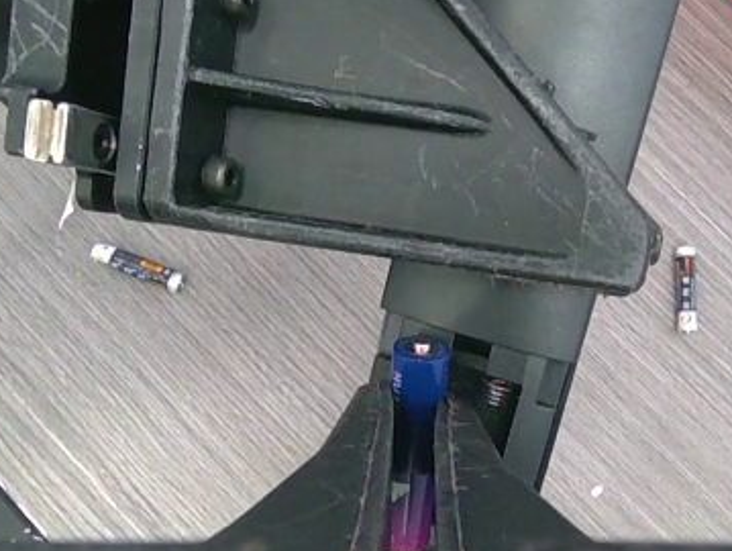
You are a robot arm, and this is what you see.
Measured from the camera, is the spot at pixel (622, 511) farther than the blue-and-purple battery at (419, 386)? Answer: yes
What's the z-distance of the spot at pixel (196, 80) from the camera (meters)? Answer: ~0.129 m
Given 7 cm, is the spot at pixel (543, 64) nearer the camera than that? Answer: no
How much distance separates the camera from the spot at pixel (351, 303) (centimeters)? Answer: ~37.7 cm
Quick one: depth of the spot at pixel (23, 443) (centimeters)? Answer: ~35.5 cm
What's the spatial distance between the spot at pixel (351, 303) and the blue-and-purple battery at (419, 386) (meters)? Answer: ~0.240 m
